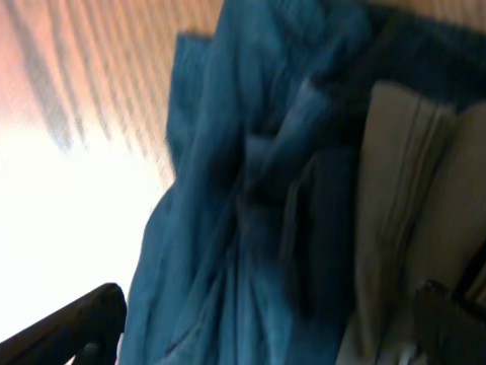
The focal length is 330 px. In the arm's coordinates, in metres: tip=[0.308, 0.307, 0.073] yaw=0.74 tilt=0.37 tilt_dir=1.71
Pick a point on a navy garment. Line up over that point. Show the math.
Navy garment: at (273, 81)
Where the gripper would land: (235, 222)
Gap right in the picture ≈ 0.014 m
Gap up in the picture ≈ 0.071 m
Picture right, in the arm's axes = (cos(yaw), sin(yaw)) = (cos(0.74), sin(0.74)) = (0.738, 0.674)
Picture up, in the arm's axes = (-sin(yaw), cos(yaw)) = (-0.674, 0.738)
Move = gap right × picture right + gap up × picture up = 0.014 × (0.738, 0.674) + 0.071 × (-0.674, 0.738) = (-0.038, 0.062) m
New position = tip + move = (0.308, 0.307) + (-0.038, 0.062) = (0.270, 0.369) m
Length of the move = √((-0.038)² + 0.062²) = 0.073 m
Lined up before the move (within 0.02 m)? 0.073 ≥ 0.02, so no
